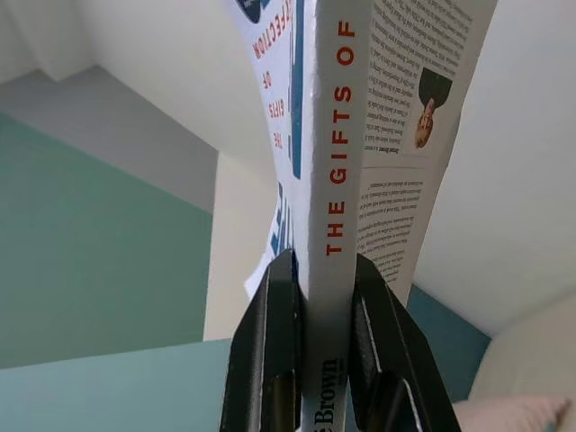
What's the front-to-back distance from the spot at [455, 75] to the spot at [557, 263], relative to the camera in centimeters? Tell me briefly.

68.3 cm behind.

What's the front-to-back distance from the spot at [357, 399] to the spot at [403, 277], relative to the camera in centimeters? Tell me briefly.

7.6 cm behind.

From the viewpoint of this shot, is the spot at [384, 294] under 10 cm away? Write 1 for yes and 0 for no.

1

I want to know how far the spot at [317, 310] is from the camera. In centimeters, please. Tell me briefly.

I'd say 7.7 cm.

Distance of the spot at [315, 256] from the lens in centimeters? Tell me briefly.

Depth: 7.2 cm.

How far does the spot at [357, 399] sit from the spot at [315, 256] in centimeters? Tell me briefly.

I'd say 2.9 cm.

